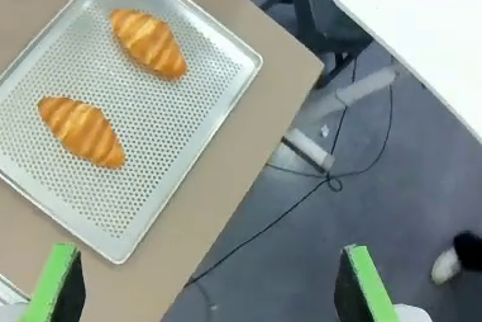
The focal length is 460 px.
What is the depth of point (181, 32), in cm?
73.9
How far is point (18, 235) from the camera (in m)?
0.594
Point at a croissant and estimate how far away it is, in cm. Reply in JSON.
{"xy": [80, 126], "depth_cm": 60.9}
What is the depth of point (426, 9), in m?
0.941
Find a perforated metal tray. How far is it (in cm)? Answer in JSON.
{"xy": [165, 122], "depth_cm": 69.7}
